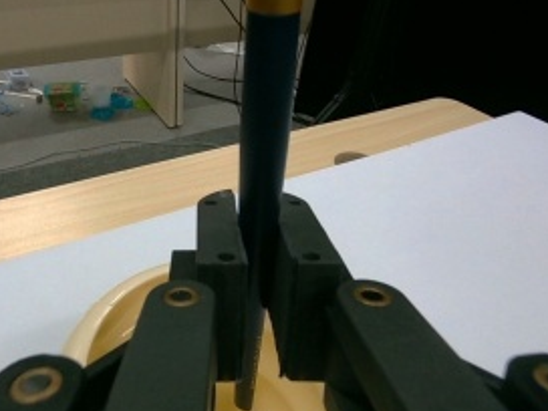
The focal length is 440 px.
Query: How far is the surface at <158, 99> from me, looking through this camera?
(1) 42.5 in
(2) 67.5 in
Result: 2
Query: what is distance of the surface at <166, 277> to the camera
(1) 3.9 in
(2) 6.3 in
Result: 2
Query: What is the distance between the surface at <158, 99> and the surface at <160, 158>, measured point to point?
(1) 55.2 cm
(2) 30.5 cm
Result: 2
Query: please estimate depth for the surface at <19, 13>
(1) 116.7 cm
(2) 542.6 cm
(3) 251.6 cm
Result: 1
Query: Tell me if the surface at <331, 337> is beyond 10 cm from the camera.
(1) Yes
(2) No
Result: 2
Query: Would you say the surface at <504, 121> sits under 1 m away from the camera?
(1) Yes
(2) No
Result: 1
